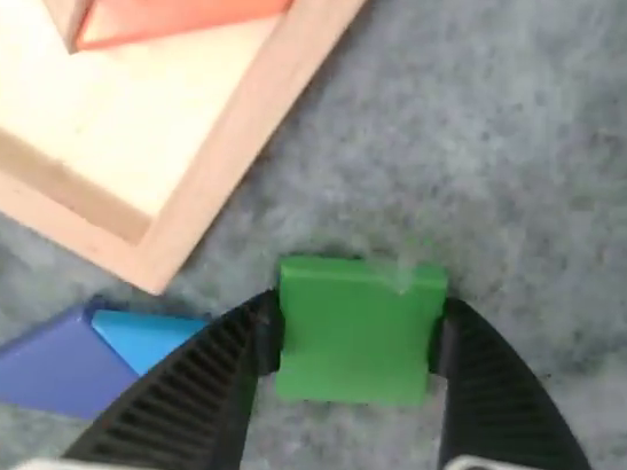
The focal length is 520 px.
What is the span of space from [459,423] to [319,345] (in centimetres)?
3.8

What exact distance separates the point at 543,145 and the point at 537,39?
0.020 m

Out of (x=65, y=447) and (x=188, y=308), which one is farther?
(x=65, y=447)

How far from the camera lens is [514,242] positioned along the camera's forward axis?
112 millimetres

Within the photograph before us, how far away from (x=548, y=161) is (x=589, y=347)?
5.0 cm

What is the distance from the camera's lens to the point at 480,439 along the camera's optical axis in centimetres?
8.4

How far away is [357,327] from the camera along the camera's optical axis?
0.115 metres

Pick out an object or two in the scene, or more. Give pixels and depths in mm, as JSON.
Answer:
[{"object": "green square", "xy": [359, 331], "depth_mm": 116}, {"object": "light blue triangle", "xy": [153, 335], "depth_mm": 120}, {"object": "dark blue triangle", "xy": [44, 367], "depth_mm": 125}]

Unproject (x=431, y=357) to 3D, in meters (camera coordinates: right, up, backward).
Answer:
(0.026, -0.026, -0.114)

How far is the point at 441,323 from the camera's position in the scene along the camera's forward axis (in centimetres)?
11.0

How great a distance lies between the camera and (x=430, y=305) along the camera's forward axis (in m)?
0.112

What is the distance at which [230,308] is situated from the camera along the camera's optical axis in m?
0.124

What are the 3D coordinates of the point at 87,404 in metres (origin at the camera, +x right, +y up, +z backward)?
(-0.057, -0.042, -0.132)

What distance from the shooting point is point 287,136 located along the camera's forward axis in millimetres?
102

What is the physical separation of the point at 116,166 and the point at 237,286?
0.038 m

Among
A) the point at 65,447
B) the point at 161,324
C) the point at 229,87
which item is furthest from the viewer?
the point at 65,447

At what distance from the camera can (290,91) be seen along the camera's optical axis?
90 millimetres

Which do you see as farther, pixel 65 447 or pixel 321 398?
pixel 65 447
